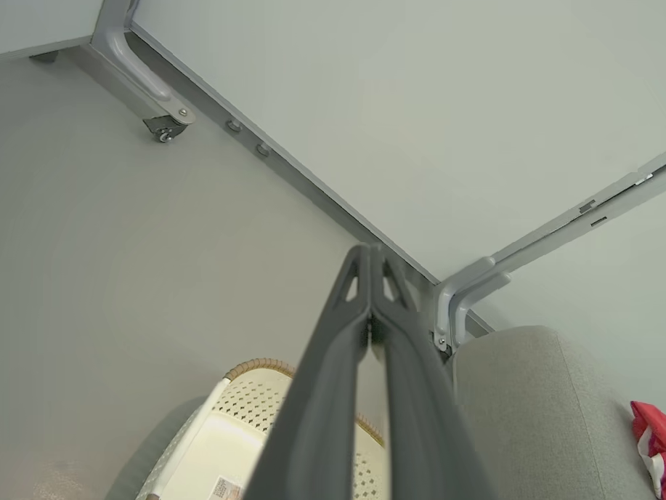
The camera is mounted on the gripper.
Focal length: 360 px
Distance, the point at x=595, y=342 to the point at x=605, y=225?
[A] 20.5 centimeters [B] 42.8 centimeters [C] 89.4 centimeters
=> B
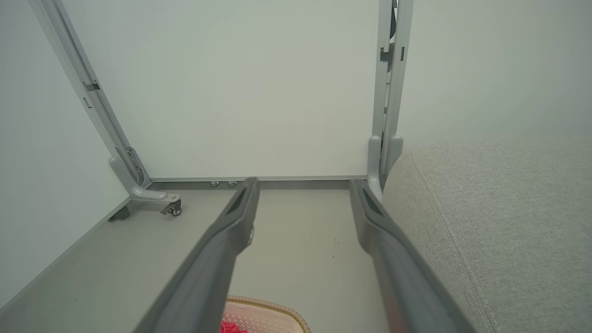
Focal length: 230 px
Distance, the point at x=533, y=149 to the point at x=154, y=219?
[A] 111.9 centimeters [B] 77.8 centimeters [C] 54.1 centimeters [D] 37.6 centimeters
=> A
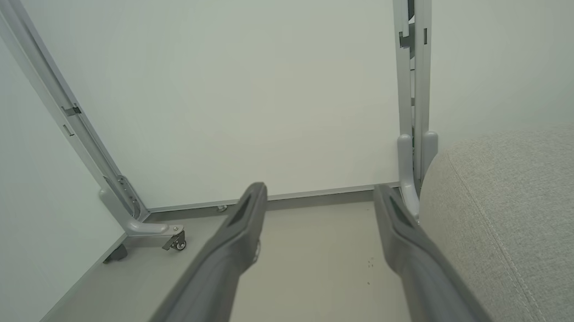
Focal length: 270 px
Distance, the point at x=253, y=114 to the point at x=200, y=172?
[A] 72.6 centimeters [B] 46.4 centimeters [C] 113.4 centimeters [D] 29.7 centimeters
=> D
